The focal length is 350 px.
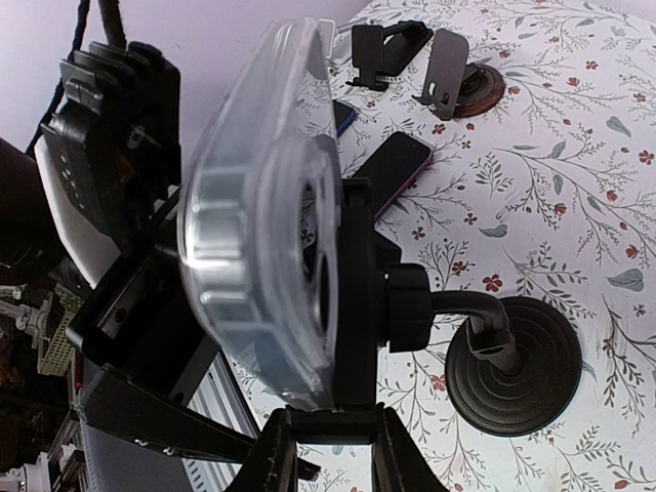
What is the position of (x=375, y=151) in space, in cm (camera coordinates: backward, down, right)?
(-41.0, -11.2, 5.6)

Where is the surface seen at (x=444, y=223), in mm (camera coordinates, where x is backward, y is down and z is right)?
(-330, -20, 113)

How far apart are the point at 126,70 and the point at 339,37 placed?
665mm

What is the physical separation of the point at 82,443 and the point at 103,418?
0.808 metres

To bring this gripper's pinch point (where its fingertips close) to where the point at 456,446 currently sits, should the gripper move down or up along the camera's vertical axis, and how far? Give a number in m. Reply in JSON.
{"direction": "down", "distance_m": 0.111}

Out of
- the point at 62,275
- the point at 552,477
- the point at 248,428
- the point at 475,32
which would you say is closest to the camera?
the point at 62,275

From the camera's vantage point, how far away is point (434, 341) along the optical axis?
0.288m

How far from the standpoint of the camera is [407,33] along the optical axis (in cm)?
47.8

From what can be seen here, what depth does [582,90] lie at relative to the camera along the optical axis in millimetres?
288

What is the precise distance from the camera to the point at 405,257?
13.40 inches

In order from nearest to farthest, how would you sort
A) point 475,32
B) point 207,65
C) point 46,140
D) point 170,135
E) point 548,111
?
point 46,140 → point 170,135 → point 548,111 → point 475,32 → point 207,65

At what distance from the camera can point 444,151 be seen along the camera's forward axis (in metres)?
0.365

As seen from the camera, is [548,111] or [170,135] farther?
[548,111]

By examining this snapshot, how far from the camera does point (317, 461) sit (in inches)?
2.57

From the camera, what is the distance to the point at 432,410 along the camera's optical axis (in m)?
0.262

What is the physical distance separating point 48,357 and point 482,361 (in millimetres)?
1012

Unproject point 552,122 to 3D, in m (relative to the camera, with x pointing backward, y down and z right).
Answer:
(-0.300, -0.128, 0.235)

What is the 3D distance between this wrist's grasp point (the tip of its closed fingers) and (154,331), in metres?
0.083

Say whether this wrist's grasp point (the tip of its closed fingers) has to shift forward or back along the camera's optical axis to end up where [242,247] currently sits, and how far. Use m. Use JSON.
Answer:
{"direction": "back", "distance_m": 0.036}

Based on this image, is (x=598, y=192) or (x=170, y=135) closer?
(x=170, y=135)

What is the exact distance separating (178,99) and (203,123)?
67.4cm

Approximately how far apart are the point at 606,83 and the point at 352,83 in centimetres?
36.0

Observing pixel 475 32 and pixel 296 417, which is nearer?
pixel 296 417

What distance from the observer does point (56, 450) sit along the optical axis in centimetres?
61.3

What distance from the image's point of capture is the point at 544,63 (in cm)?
33.0

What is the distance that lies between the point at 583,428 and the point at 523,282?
133 millimetres

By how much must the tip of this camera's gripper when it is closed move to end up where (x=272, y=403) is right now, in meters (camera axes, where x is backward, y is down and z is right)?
(-0.258, 0.121, -0.064)
